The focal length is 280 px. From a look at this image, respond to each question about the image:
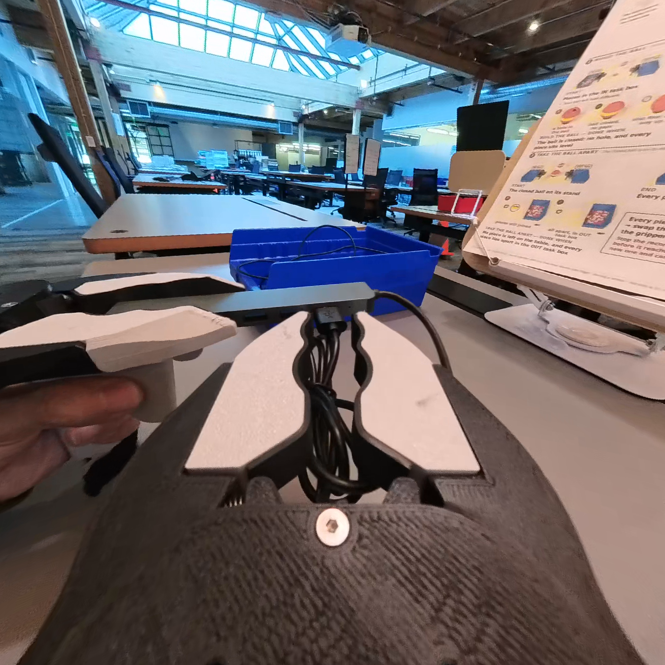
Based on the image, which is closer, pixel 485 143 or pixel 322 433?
pixel 322 433

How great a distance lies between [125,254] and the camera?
65.1 centimetres

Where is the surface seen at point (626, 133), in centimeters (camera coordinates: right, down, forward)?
(32.8, -22.2, 31.1)

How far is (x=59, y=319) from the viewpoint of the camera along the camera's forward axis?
12.3 cm

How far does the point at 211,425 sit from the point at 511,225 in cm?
43.7

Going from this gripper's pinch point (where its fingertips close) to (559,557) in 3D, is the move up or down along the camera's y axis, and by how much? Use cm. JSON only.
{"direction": "down", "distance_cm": 4.8}

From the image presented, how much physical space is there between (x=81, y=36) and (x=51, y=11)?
2.23 metres

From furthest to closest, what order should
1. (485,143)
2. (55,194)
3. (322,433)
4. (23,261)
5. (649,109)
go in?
(55,194) > (23,261) > (485,143) > (649,109) > (322,433)

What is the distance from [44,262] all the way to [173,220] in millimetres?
3044

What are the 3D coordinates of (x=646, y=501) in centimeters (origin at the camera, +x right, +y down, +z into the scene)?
(22.9, 12.3, 20.4)

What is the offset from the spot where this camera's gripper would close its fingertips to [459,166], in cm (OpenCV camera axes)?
(82.9, -107.2, 167.3)

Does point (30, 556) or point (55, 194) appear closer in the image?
point (30, 556)

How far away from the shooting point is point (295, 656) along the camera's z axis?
0.122 feet

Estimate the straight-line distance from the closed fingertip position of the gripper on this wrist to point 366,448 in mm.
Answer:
83

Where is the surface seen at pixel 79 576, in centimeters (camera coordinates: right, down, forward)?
(-4.3, 4.1, 4.7)

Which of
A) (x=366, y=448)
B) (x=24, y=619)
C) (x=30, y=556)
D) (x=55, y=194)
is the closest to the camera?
(x=366, y=448)

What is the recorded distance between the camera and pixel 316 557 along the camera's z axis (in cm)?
4.6

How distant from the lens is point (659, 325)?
0.26m

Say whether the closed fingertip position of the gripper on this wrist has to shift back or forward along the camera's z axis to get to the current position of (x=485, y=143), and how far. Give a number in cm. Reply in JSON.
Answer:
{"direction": "forward", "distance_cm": 151.3}

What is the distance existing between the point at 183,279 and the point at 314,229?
375mm

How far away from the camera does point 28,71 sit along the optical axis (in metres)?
4.29

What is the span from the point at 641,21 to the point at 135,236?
0.88m

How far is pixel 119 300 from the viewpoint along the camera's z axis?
153mm

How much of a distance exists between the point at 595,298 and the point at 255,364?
361mm

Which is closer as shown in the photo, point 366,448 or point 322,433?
point 366,448

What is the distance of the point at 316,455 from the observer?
0.11 m

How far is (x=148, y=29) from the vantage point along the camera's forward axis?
16.274 ft
